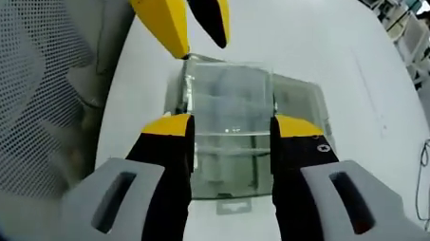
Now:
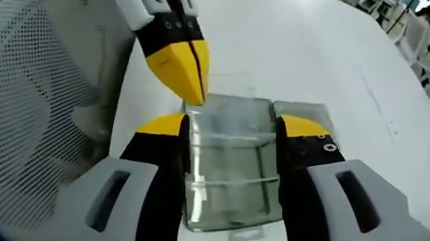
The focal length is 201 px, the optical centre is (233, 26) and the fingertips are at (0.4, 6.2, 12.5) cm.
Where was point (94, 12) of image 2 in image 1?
out of view
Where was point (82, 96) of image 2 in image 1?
[78, 58]
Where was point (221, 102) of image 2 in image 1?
[220, 69]
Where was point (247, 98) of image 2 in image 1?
[246, 67]
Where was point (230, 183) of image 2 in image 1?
[221, 151]
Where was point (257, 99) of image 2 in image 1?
[255, 69]
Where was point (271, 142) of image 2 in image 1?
[264, 116]
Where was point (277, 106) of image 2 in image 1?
[273, 80]
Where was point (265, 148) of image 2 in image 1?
[258, 120]
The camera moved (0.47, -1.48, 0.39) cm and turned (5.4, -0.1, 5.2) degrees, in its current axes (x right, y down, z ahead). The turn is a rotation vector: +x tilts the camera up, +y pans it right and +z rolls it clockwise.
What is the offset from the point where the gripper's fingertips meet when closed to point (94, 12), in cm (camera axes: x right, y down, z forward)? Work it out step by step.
In image 1: out of view, so can't triangulate
Estimated depth ≈ 21.5 cm
Right of the camera ≈ -18.0 cm
Down from the camera ≈ -1.8 cm
From the fingertips = (right, down, depth) - fingertips = (-18.0, -1.8, 21.5) - (0.4, 6.2, 12.5) = (-18.4, -8.0, 9.0) cm
If I closed now, would that point be between the fingertips? no
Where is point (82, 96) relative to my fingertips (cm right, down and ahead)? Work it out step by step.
In image 1: (78, 58)
Lens distortion: too large to triangulate
Estimated depth ≈ 18.3 cm
Right of the camera ≈ -18.5 cm
Down from the camera ≈ 8.5 cm
From the fingertips = (right, down, depth) - fingertips = (-18.5, 8.5, 18.3) - (0.4, 6.2, 12.5) = (-18.9, 2.3, 5.8) cm
If I closed now, would that point be between the fingertips? no
